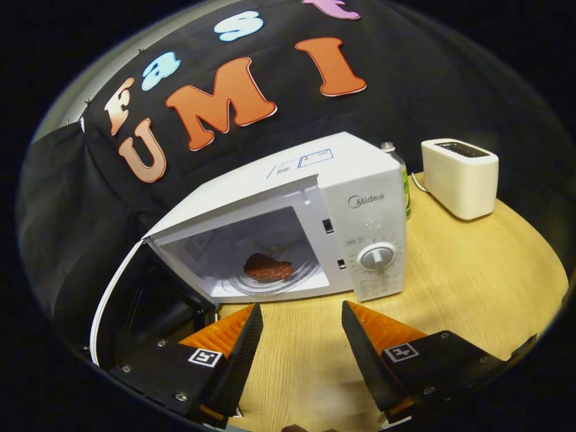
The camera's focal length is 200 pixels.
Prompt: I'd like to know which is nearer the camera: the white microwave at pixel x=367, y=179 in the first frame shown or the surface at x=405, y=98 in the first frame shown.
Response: The white microwave at pixel x=367, y=179 in the first frame shown.

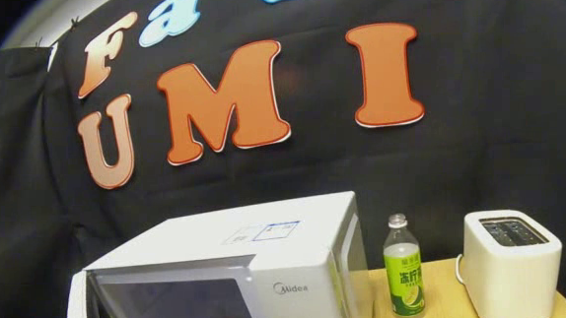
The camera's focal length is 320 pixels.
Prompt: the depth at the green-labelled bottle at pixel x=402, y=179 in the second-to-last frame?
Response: 154 mm.

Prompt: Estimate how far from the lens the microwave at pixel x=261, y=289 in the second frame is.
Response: 297 mm.

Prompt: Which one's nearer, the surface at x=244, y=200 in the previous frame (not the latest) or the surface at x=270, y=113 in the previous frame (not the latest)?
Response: The surface at x=244, y=200 in the previous frame (not the latest).

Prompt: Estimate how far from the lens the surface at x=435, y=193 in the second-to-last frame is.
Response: 410 mm.

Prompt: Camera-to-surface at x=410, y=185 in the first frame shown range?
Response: 545 mm.

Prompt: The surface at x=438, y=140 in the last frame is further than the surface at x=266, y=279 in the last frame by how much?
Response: 341 mm.

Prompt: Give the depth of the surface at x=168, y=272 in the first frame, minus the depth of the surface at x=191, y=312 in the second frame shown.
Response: -280 mm.

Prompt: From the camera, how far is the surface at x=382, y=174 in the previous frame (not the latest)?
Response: 155 mm.

